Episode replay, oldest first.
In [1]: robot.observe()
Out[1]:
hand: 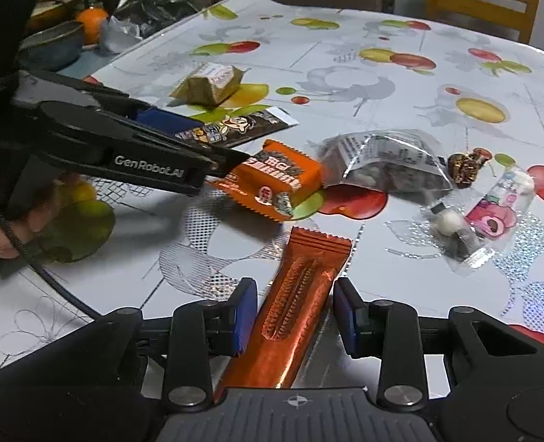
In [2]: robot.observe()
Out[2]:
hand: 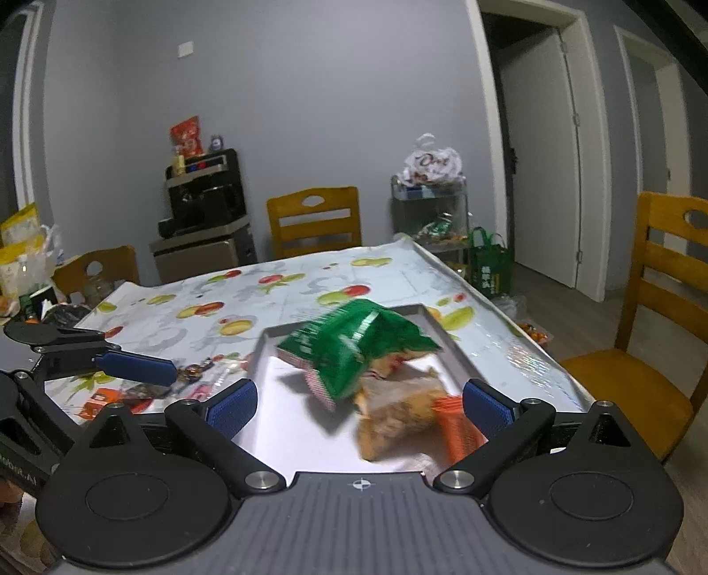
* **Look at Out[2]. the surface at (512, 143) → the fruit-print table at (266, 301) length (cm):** 270
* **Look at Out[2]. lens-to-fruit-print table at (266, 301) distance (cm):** 57
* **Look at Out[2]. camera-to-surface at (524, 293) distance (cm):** 221
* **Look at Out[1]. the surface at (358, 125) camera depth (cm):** 29
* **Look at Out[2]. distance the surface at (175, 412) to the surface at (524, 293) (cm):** 246
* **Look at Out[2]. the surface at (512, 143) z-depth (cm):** 239
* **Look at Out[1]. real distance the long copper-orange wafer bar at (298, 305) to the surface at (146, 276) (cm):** 9
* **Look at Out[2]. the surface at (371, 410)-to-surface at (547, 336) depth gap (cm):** 141
